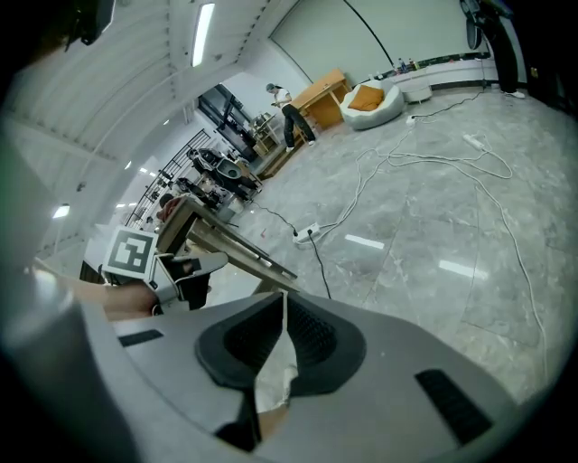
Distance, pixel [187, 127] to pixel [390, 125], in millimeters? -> 7906 millimeters
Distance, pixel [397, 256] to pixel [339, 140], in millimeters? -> 1937 millimeters
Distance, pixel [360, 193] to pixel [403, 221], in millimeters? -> 390 millimeters
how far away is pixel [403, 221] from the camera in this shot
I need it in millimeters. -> 599 millimeters
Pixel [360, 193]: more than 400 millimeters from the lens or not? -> Yes
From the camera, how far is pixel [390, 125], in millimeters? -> 1173 millimeters
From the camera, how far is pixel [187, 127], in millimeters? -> 4829 millimeters
